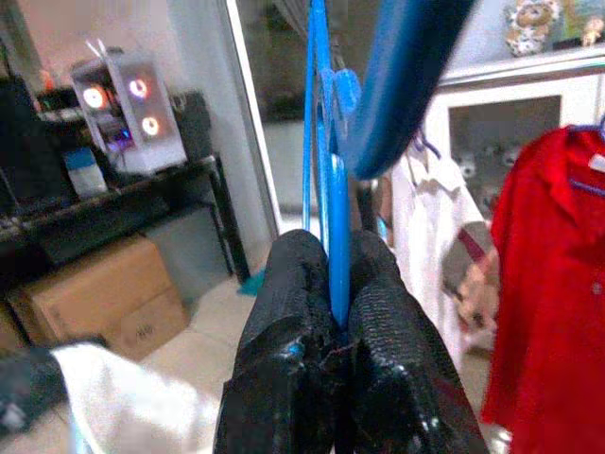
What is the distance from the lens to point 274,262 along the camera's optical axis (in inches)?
3.10

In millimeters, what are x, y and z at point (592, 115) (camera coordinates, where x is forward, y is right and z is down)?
(745, 567, -207)

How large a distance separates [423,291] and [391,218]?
0.471 feet

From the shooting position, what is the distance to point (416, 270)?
0.595 metres

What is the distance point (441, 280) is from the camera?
535mm

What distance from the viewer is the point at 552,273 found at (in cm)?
52.8

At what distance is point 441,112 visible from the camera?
897mm

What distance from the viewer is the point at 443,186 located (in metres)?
0.490

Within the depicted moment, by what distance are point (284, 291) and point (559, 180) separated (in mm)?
539

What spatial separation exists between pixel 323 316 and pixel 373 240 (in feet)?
0.091

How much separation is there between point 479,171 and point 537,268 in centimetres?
55.1

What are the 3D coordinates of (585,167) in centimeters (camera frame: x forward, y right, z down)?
(46.6, 34.7, -6.6)

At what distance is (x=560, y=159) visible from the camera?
48.8cm

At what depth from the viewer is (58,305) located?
3.908ft

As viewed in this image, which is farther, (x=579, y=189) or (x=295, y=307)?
(x=579, y=189)

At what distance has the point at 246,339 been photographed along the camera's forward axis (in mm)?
64

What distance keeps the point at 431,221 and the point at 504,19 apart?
0.853 meters

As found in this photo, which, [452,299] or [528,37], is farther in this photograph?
[528,37]

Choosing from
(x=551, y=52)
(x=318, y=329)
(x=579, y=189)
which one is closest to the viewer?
(x=318, y=329)

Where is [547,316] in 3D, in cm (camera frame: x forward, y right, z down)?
(54.6, 35.3, 13.7)

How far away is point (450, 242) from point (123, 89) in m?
1.179

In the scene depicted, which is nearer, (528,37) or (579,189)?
(579,189)

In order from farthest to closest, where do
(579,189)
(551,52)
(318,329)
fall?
(551,52) > (579,189) > (318,329)
